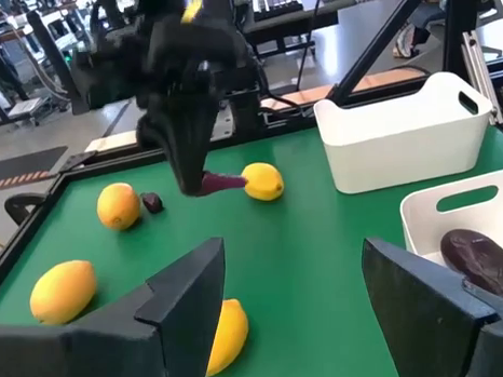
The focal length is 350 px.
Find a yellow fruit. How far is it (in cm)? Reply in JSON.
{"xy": [64, 290], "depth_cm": 37.4}
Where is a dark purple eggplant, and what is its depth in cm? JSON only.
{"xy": [472, 253], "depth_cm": 29.5}
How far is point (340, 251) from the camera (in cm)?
38.6
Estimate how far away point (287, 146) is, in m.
0.59
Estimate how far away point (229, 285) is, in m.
0.38
